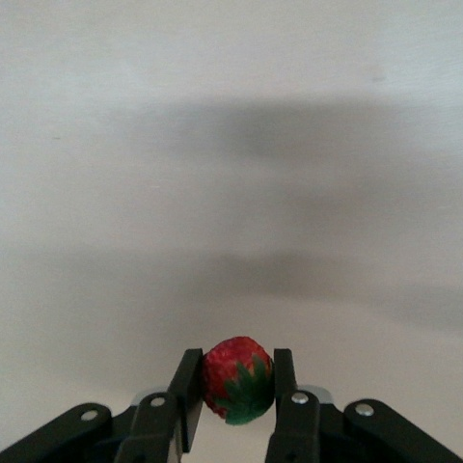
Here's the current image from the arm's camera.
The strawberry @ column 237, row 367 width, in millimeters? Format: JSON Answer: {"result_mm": 26}
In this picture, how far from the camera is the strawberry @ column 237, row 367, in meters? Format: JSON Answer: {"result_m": 0.130}
